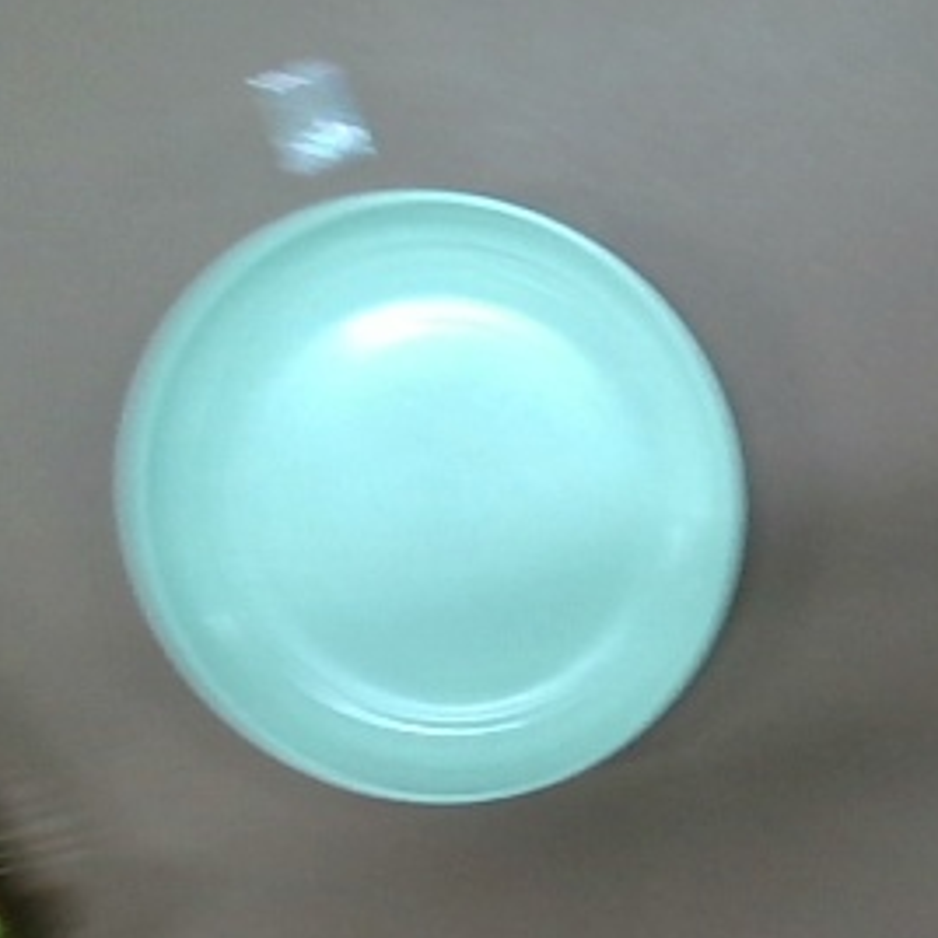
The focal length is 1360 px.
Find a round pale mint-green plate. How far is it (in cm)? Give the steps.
Pixel: (435, 449)
Endpoints: (120, 497), (743, 497)
Span in pixels = 743 - 120 = 623 px
True span ≈ 20.2 cm
Depth = focal length · true span / span in pixels = 1360 · 20.2 / 623 = 44.1 cm
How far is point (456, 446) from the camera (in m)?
0.447
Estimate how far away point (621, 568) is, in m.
0.456
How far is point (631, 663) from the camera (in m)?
0.458
